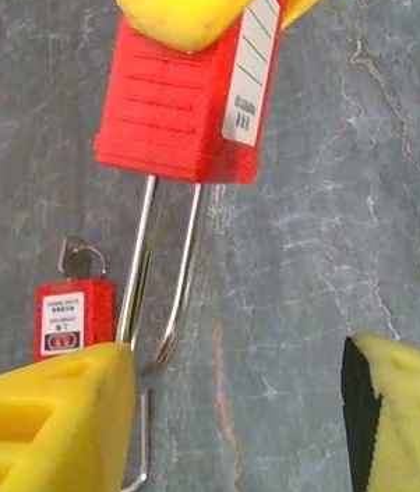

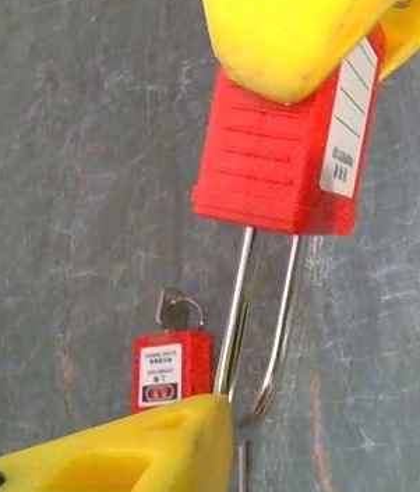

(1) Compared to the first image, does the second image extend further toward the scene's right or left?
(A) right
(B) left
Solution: (B)
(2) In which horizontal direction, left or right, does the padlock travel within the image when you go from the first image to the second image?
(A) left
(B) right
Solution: (B)
